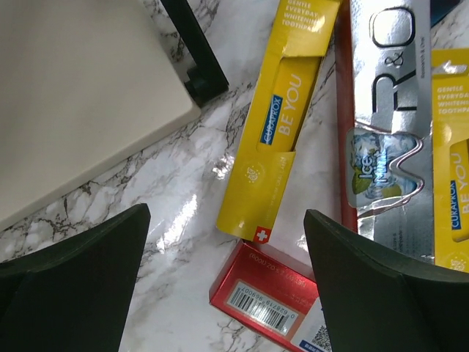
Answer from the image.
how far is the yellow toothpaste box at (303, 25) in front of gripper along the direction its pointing about 10.4 cm
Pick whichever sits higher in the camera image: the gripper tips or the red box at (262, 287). the gripper tips
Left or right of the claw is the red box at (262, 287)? right
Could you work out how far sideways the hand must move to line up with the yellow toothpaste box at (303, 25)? 4.8 cm right
